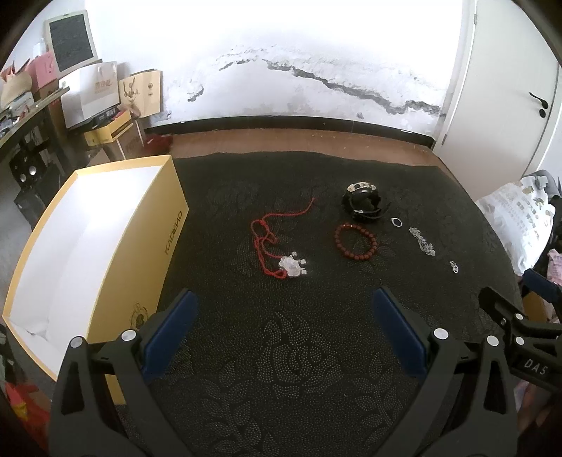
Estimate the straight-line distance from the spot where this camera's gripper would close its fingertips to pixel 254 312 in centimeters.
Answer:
12.6

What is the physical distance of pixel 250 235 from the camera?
0.307 m

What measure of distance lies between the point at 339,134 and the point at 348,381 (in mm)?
1601

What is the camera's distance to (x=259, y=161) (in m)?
0.428

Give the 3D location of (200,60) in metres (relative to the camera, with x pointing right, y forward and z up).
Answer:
(-0.552, 1.050, 1.120)

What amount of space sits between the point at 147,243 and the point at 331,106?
60.45 inches

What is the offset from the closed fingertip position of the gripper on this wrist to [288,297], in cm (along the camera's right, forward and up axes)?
(0.8, 11.7, -5.0)

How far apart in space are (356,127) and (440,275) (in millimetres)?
1495

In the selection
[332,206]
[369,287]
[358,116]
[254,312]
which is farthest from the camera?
[358,116]

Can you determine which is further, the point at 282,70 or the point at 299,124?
the point at 299,124

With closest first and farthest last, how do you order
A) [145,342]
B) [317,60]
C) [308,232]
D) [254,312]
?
[145,342]
[254,312]
[308,232]
[317,60]

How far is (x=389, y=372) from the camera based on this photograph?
182 mm

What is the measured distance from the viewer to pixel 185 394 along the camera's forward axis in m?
0.161

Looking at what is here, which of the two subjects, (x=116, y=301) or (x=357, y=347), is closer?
(x=116, y=301)

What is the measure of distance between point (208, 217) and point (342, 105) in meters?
1.450

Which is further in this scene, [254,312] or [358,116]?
[358,116]

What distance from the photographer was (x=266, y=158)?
0.435 m

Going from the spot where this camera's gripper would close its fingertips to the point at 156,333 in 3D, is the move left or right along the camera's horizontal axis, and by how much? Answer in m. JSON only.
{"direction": "left", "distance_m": 0.050}

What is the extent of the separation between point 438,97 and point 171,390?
83.14 inches

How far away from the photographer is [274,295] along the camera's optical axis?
0.250m

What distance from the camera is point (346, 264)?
0.279 metres

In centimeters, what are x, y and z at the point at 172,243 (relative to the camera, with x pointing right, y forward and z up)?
(-15.4, 27.6, -2.3)

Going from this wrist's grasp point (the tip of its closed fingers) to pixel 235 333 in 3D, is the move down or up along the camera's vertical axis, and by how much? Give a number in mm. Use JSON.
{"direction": "down", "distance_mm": 85}

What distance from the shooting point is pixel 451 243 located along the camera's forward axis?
30.3 cm

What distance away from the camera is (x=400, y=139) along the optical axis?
1495 mm

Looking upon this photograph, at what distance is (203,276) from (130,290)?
0.333 feet

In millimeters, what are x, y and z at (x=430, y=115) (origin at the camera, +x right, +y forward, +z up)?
(1237, 1295, 931)
